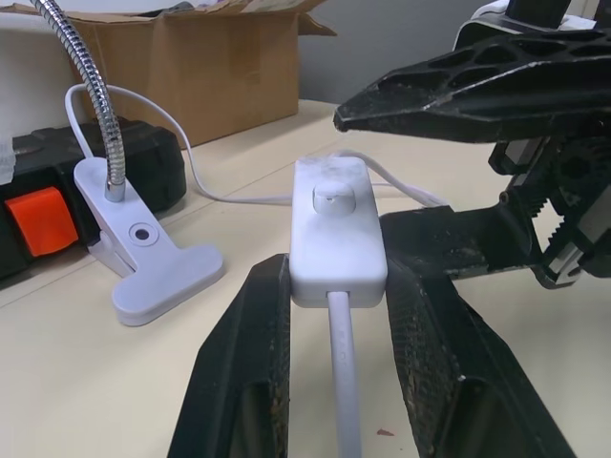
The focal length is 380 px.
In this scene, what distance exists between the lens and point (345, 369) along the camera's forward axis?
90 mm

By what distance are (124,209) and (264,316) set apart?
8.04 inches

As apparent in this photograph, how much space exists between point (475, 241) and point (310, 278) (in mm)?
75

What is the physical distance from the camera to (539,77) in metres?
0.074

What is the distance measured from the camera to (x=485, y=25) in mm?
128

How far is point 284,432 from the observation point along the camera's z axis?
67mm

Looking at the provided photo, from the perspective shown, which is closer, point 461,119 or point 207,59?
point 461,119

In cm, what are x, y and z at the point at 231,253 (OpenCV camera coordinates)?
(-5.3, 1.7, 27.2)

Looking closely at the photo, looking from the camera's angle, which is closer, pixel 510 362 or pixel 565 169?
pixel 510 362

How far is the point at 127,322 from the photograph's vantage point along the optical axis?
0.209 m

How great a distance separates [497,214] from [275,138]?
1.331 ft

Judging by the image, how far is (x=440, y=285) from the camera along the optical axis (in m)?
0.073

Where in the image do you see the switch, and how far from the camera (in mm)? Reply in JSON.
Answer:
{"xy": [331, 230], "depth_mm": 95}

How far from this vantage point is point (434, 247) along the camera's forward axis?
131 mm

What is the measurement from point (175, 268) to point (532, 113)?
0.208m

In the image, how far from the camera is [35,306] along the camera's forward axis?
22.5cm

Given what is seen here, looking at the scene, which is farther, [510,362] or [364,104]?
[364,104]

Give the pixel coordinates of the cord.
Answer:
(342, 381)

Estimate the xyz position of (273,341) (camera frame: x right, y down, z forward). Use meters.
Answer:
(-0.006, 0.019, 0.065)
